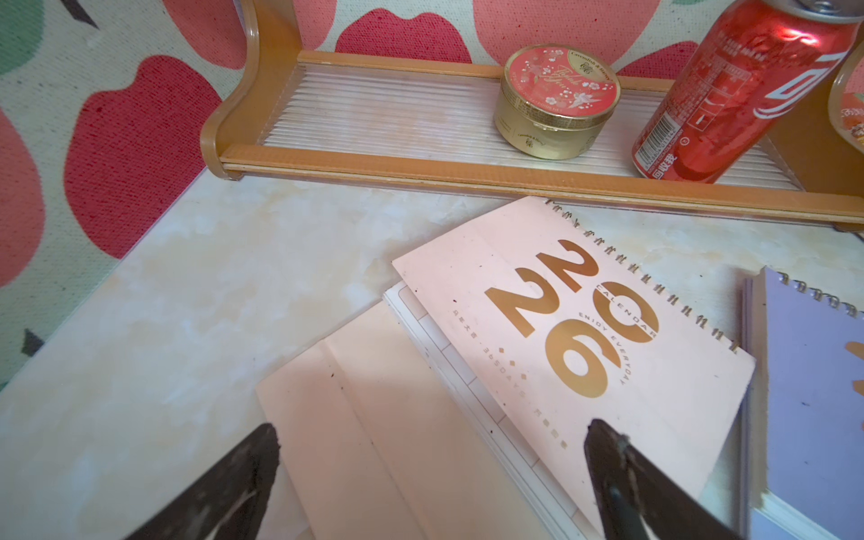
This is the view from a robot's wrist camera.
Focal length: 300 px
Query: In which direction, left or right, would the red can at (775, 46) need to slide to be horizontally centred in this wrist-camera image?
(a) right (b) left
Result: (b)
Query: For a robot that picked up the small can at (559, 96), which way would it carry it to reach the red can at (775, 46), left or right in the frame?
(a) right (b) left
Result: (a)
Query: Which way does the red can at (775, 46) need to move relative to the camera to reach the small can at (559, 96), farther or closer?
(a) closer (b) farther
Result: (b)
